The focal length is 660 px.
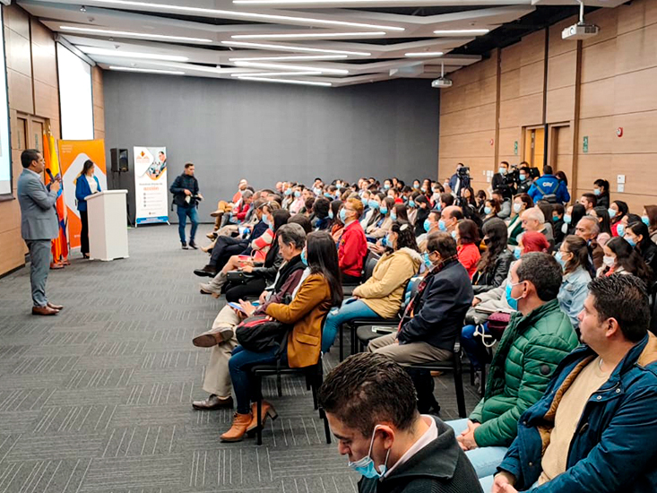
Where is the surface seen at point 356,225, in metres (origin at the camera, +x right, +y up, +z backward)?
(0.27, 0.20, -6.27)

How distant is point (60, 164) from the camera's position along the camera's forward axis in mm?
11581

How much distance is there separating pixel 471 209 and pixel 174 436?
5.84 metres

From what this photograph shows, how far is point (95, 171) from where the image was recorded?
39.1 feet

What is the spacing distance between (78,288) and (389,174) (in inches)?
452

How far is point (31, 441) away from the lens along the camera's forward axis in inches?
154

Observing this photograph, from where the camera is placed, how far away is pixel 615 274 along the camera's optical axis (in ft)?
7.26

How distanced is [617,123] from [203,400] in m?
7.65

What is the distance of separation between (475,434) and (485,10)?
7942 mm

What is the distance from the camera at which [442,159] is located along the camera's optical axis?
18034 millimetres

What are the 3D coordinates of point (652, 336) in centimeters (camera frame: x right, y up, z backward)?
(109, -30, -214)

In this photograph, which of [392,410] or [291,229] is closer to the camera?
[392,410]

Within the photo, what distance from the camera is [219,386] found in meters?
4.29

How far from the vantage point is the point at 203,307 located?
7456mm

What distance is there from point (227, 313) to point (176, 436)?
97 cm

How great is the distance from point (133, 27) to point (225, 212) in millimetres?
3503

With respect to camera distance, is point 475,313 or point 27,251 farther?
point 27,251

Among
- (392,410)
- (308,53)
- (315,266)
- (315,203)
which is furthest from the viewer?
(308,53)

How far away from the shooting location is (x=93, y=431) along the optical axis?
4047 millimetres

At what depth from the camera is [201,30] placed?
10696mm

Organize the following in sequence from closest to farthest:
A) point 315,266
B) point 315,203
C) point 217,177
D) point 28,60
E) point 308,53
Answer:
1. point 315,266
2. point 315,203
3. point 28,60
4. point 308,53
5. point 217,177

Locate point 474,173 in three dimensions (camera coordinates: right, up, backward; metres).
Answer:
(3.42, 1.71, -15.21)

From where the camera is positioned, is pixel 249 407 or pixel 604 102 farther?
pixel 604 102
